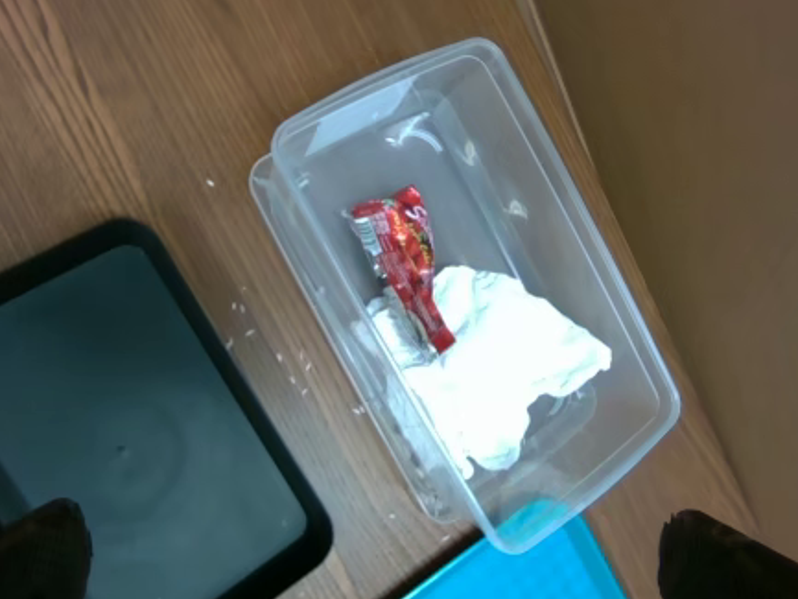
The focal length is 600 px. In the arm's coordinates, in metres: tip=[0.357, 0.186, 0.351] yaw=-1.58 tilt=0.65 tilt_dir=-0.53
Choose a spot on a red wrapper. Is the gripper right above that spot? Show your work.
Red wrapper: at (389, 220)
Where the gripper would land: (197, 412)
Error right in the image ≈ 0.137 m
Error up in the image ≈ 0.150 m
Image right, in the arm's axes = (cos(yaw), sin(yaw)) = (cos(-1.58), sin(-1.58)) = (-0.009, -1.000)
Image up, in the arm's axes = (-sin(yaw), cos(yaw)) = (1.000, -0.009)
Move = error right * image right + error up * image up = 0.137 * (-0.009, -1.000) + 0.150 * (1.000, -0.009) = (0.149, -0.138) m
Goal = tip + move = (0.357, 0.186) + (0.149, -0.138) = (0.506, 0.048) m
Distance to move = sqrt(0.149^2 + (-0.138)^2) = 0.203 m
Lined up (within 0.02 m)? 0.203 >= 0.02, so no
